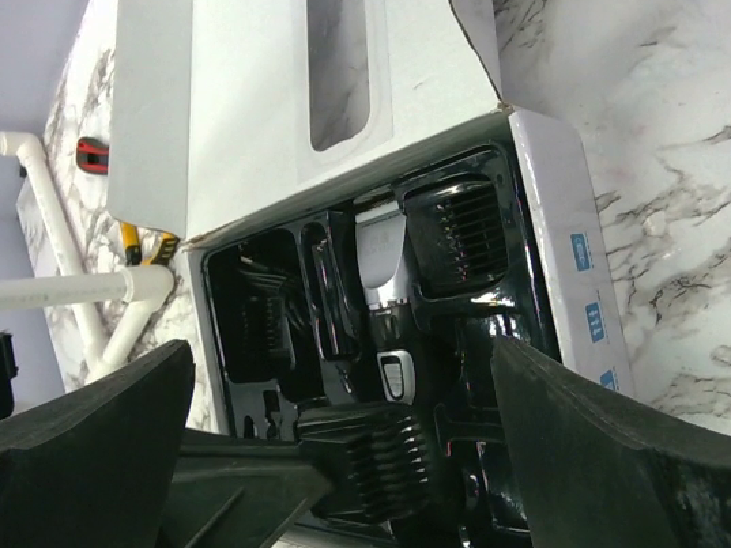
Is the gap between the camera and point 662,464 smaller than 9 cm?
yep

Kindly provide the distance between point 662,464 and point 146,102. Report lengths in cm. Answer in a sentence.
That's roughly 40.4 cm.

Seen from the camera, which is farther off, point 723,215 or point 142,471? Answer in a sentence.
Point 723,215 is deeper.

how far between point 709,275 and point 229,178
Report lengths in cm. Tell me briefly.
Just about 27.3 cm.

